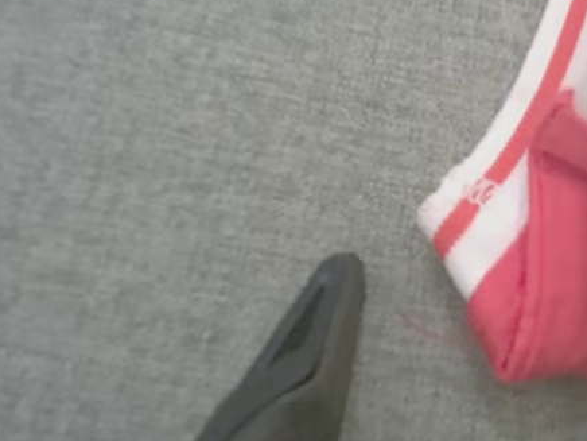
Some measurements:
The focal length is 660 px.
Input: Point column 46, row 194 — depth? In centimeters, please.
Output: 11.0 cm
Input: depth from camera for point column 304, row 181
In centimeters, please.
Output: 10.9 cm
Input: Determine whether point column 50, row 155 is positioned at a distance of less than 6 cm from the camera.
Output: no
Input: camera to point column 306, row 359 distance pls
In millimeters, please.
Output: 84 mm
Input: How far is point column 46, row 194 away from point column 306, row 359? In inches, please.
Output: 1.9 in
